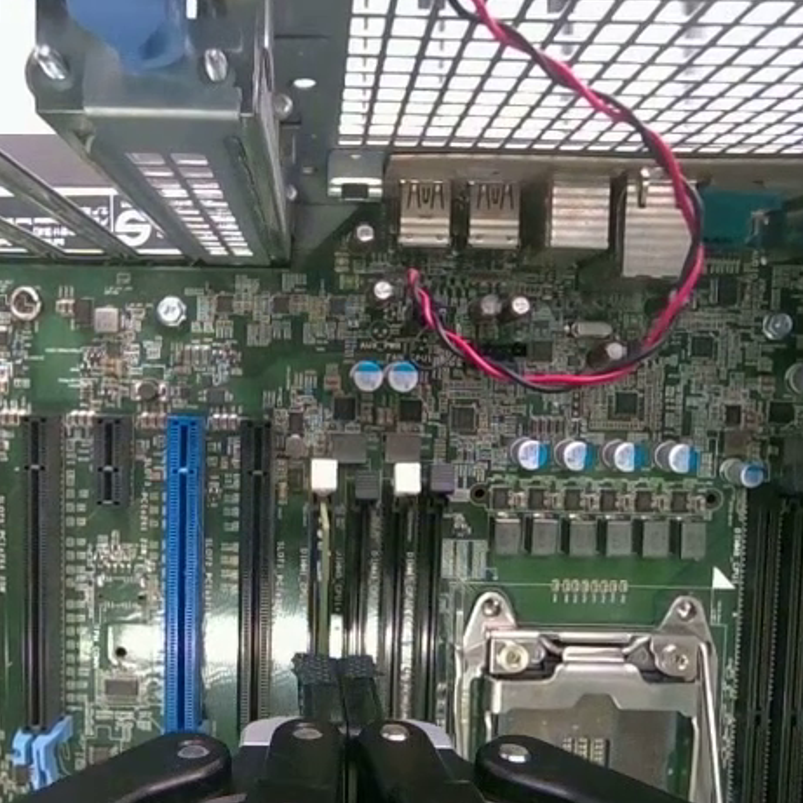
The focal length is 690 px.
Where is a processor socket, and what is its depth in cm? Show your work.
Position in the image: (626, 699)
Opposite edges: (455, 694), (716, 704)
Size in pixels = √((716 − 455)² + (704 − 694)²) = 261 px
True size ≈ 7.4 cm
Distance from the camera = focal length × true size ÷ size in pixels = 690 × 7.4 ÷ 261 = 19.6 cm
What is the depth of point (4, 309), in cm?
19.6
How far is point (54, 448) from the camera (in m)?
0.19
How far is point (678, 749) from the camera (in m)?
0.20
